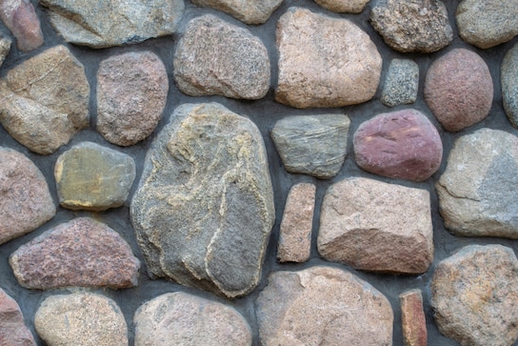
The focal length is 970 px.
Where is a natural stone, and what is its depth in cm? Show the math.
Position in the image: (205, 202)
Opposite edges: (205, 105), (209, 290)
Apparent size = √((209 - 205)² + (290 - 105)²) = 185 px
Physical size ≈ 36.0 cm
Depth = focal length · physical size / apparent size = 970 · 36.0 / 185 = 188.8 cm
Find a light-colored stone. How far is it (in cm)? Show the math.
Position in the image: (188, 339)
Opposite edges: (135, 342), (250, 336)
Apparent size = √((250 - 135)² + (342 - 336)²) = 115 px
Physical size ≈ 22.5 cm
Depth = focal length · physical size / apparent size = 970 · 22.5 / 115 = 189.8 cm
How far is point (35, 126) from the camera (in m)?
1.85
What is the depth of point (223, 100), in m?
1.94
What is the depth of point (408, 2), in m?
1.98
